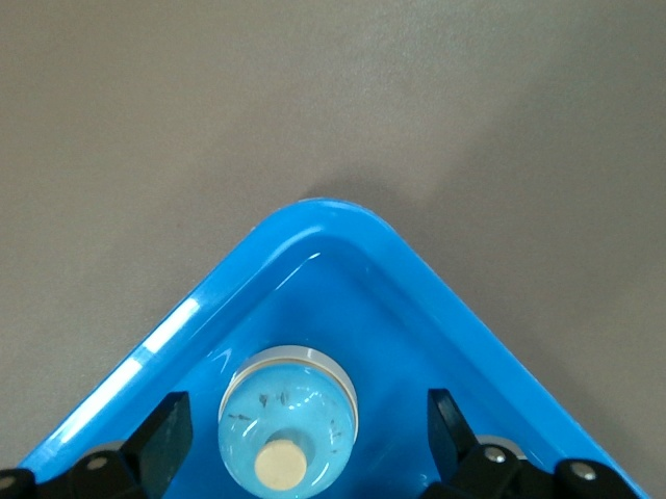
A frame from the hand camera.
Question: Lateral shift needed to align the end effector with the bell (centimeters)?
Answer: Maybe 0.8 cm left.

